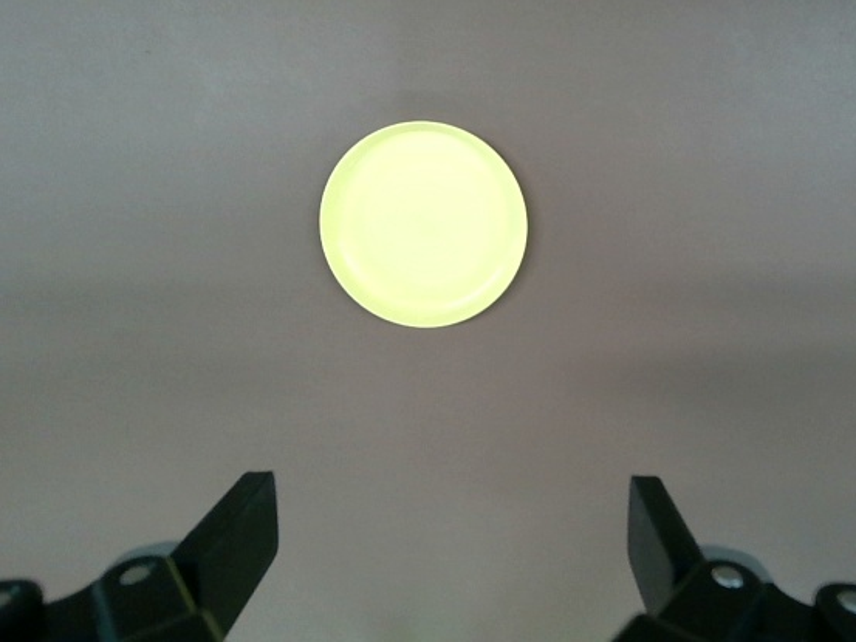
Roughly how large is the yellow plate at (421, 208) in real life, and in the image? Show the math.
Real size ~ 18.5 cm
Edge pixels: (349, 150), (497, 298)
Size in the image = sqrt((497 - 349)**2 + (298 - 150)**2) = 209 px
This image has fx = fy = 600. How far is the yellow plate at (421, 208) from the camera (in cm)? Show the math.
Distance = focal length * real size / size in the image = 600 * 18.5 / 209 = 53.1 cm
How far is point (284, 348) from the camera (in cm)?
57.3
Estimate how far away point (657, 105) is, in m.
0.52
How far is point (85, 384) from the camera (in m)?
0.58
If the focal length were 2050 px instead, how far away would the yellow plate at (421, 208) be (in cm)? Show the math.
Distance = focal length * real size / size in the image = 2050 * 18.5 / 209 = 181.5 cm
